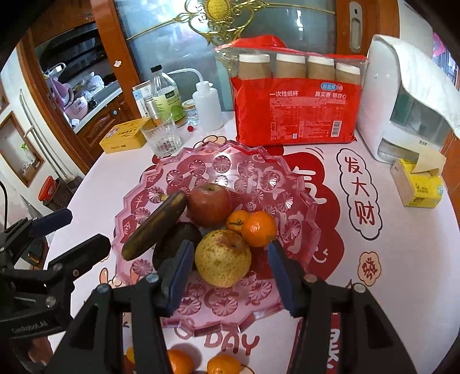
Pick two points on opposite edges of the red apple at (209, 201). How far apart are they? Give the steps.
Real span ≈ 6.5 cm
Opposite edges: (208, 227), (211, 183)
Span in pixels = √((211 - 208)² + (227 - 183)²) = 44 px
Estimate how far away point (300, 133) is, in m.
0.329
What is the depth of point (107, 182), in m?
0.388
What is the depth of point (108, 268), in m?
0.250
